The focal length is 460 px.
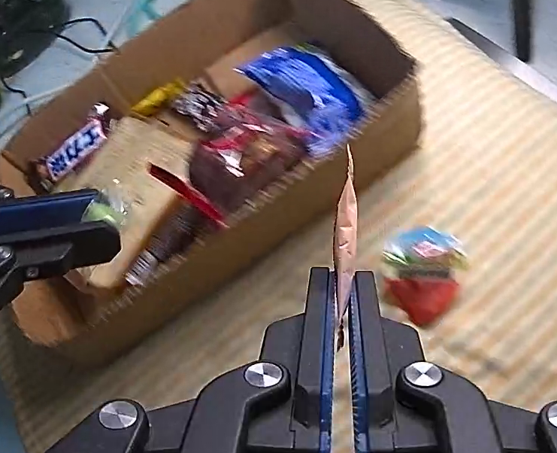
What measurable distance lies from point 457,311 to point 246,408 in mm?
176

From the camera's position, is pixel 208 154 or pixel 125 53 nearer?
pixel 208 154

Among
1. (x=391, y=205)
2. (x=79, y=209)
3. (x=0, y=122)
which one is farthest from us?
(x=0, y=122)

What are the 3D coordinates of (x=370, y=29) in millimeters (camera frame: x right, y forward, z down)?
(50, 237, -109)

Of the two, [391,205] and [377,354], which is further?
[391,205]

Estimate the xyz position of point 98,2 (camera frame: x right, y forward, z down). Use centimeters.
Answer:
(-24.2, 51.4, -27.7)

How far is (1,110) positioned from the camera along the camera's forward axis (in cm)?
48.2

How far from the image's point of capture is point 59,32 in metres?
0.509

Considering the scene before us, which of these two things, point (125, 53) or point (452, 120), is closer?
point (452, 120)

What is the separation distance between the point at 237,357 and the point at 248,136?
12.1 cm

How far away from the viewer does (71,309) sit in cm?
28.7

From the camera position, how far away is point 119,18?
1.569 feet

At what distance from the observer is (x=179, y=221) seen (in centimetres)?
24.9

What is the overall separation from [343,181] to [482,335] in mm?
109

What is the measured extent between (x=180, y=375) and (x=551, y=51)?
0.354 metres

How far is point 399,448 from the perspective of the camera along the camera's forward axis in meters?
0.069

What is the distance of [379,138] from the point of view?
227mm

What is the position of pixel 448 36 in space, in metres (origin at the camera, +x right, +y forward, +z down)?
(0.123, 0.301, -0.138)

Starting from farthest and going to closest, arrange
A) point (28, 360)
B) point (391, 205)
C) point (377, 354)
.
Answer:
point (28, 360) → point (391, 205) → point (377, 354)

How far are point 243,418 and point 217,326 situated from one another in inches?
7.64

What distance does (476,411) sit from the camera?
69 mm

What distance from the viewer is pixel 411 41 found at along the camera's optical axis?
0.302m

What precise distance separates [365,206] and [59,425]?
0.819ft
